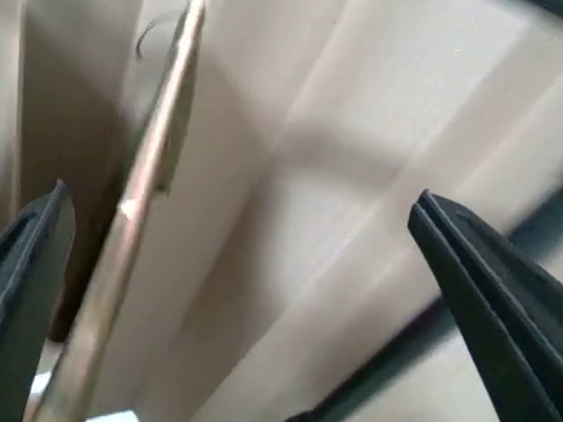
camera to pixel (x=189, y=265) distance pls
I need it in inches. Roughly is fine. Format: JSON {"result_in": 24}
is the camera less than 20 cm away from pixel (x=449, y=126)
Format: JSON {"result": false}
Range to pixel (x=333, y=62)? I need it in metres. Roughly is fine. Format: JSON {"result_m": 0.40}
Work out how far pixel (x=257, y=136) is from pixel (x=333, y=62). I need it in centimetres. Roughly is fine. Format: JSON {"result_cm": 10}
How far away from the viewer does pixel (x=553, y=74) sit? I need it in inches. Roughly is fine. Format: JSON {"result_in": 15}
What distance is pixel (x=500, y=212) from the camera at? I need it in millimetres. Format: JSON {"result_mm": 463}
